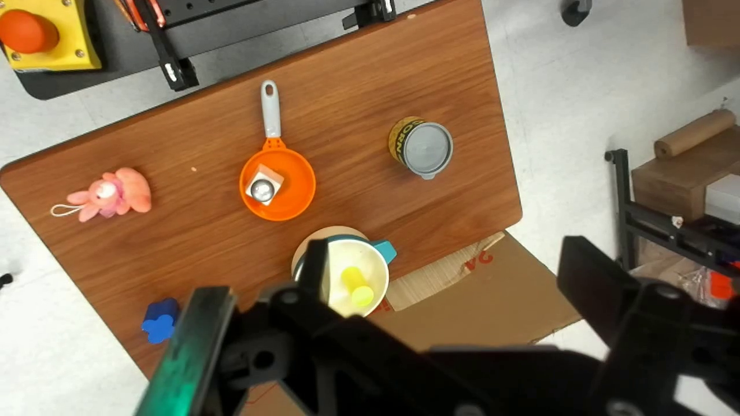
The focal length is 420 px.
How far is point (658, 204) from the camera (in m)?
1.499
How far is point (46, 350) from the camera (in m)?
1.257
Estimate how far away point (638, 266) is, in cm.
161.4
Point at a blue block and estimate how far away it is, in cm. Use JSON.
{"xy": [161, 320], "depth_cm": 51.0}
